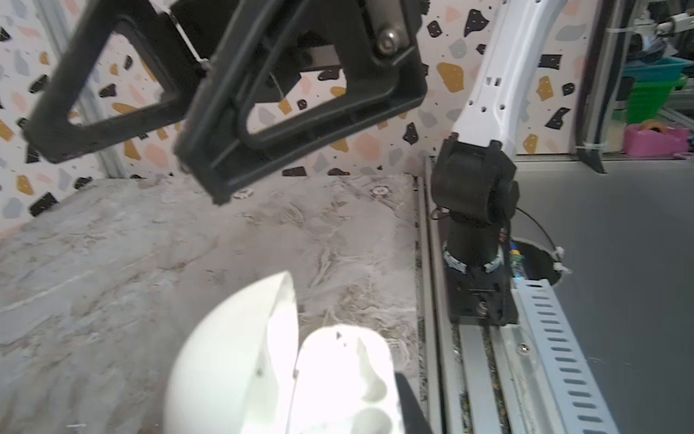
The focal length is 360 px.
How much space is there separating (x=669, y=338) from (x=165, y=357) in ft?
1.663

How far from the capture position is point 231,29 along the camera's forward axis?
0.081 meters

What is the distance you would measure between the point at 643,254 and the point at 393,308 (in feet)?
1.062

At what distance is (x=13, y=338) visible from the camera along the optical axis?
0.435 meters

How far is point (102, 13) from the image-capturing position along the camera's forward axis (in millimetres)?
138

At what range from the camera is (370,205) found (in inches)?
24.40

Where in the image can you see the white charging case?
(336, 412)

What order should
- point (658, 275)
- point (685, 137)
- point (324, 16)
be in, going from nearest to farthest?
point (324, 16)
point (658, 275)
point (685, 137)

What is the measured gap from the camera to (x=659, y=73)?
2.389ft

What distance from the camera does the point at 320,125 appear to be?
10.4cm

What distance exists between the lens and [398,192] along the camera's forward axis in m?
0.649

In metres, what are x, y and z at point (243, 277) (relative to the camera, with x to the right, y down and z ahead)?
(-0.140, 0.074, 0.493)

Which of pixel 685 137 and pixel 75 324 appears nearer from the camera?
pixel 75 324

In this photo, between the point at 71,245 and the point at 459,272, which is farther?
the point at 71,245

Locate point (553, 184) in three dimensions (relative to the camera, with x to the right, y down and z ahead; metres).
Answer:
(0.350, -0.053, 0.624)

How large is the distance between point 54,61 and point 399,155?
0.730 m

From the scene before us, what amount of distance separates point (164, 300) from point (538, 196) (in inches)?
22.42

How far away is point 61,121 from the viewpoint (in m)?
0.132
